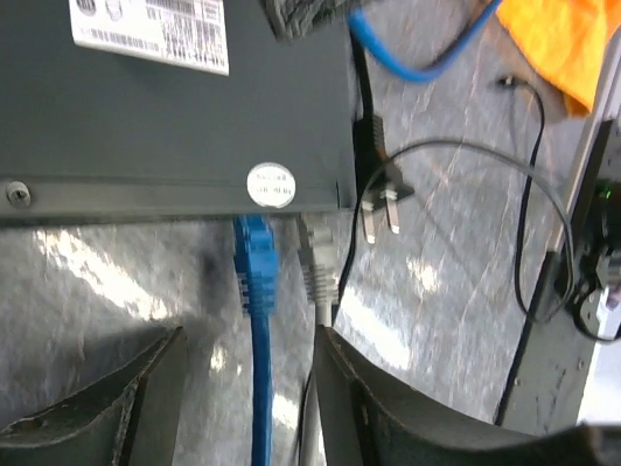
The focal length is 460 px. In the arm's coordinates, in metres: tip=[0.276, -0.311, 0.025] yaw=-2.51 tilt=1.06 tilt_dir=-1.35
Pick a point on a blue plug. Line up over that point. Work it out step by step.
Blue plug: pixel (253, 255)
Going straight down, the gripper lands at: (218, 336)
Offset right in the picture ≈ 0.001 m
Offset up in the picture ≈ 0.027 m
Picture right, in the arm's axes = (cos(yaw), sin(yaw)) = (cos(-2.51), sin(-2.51)) = (-0.807, -0.590)
Picture up, in the arm's axes = (-sin(yaw), cos(yaw)) = (0.590, -0.807)
Move = offset right × picture right + offset up × picture up = 0.001 × (-0.807, -0.590) + 0.027 × (0.590, -0.807) = (0.015, -0.022) m
Target = tip + move = (0.276, -0.311) + (0.015, -0.022) = (0.291, -0.333) m
Length of the move = √(0.015² + (-0.022)²) = 0.027 m
Lined up to begin with (within 0.02 m)? 0.027 ≥ 0.02, so no
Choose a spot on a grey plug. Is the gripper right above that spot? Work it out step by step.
Grey plug: pixel (315, 259)
Going straight down, the gripper lands at: (218, 336)
Offset right in the picture ≈ 0.031 m
Offset up in the picture ≈ 0.028 m
Picture right, in the arm's axes = (cos(yaw), sin(yaw)) = (cos(-2.51), sin(-2.51)) = (-0.807, -0.590)
Picture up, in the arm's axes = (-sin(yaw), cos(yaw)) = (0.590, -0.807)
Move = offset right × picture right + offset up × picture up = 0.031 × (-0.807, -0.590) + 0.028 × (0.590, -0.807) = (-0.008, -0.041) m
Target = tip + move = (0.276, -0.311) + (-0.008, -0.041) = (0.268, -0.352) m
Length of the move = √((-0.008)² + (-0.041)²) = 0.042 m
Lined up (within 0.02 m)? 0.042 ≥ 0.02, so no
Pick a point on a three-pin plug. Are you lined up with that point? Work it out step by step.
Three-pin plug: pixel (379, 183)
Going straight down, the gripper lands at: (218, 336)
Offset right in the picture ≈ 0.064 m
Offset up in the picture ≈ 0.061 m
Picture right, in the arm's axes = (cos(yaw), sin(yaw)) = (cos(-2.51), sin(-2.51)) = (-0.807, -0.590)
Picture up, in the arm's axes = (-sin(yaw), cos(yaw)) = (0.590, -0.807)
Move = offset right × picture right + offset up × picture up = 0.064 × (-0.807, -0.590) + 0.061 × (0.590, -0.807) = (-0.016, -0.087) m
Target = tip + move = (0.276, -0.311) + (-0.016, -0.087) = (0.260, -0.398) m
Length of the move = √((-0.016)² + (-0.087)²) = 0.088 m
Lined up (within 0.02 m)? 0.088 ≥ 0.02, so no
